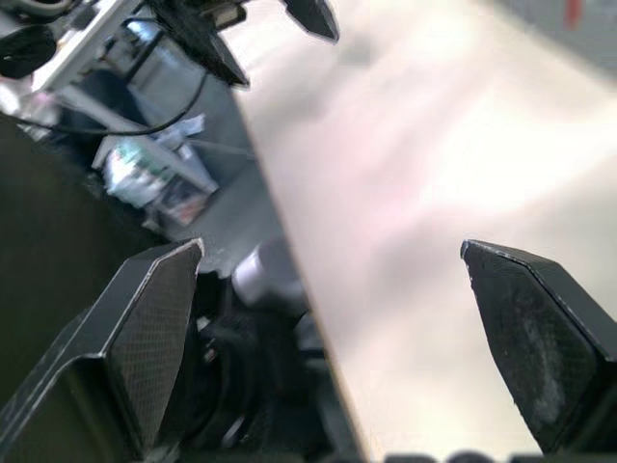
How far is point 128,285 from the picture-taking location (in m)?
0.070

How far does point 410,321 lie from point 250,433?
0.175 m

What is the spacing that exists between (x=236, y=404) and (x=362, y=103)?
25.4 centimetres

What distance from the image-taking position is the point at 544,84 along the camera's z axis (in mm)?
211

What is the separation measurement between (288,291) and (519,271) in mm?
333

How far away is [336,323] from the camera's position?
8.86 inches

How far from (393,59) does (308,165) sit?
0.345 feet

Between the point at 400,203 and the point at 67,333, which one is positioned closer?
the point at 67,333

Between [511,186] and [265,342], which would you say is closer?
[511,186]

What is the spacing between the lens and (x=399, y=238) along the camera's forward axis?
0.222m

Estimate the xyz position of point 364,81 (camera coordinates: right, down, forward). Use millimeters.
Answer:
(45, -117, 298)

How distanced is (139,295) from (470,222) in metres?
0.178

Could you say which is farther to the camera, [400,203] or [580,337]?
[400,203]

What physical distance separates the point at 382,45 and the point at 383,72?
1.24 inches

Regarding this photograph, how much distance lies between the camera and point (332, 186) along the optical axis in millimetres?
272

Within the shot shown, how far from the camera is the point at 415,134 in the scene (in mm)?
247

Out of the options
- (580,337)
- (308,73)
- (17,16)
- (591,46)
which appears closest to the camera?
(580,337)

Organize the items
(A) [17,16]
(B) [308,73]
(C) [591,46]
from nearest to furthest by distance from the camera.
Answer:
1. (C) [591,46]
2. (A) [17,16]
3. (B) [308,73]

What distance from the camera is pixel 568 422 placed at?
64 millimetres

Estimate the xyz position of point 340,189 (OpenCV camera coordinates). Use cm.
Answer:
(2.3, -2.8, 26.6)

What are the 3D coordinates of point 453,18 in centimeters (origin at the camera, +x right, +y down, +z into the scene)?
(10.7, -15.3, 27.2)

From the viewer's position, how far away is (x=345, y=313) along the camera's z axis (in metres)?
0.224

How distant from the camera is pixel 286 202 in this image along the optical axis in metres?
0.293
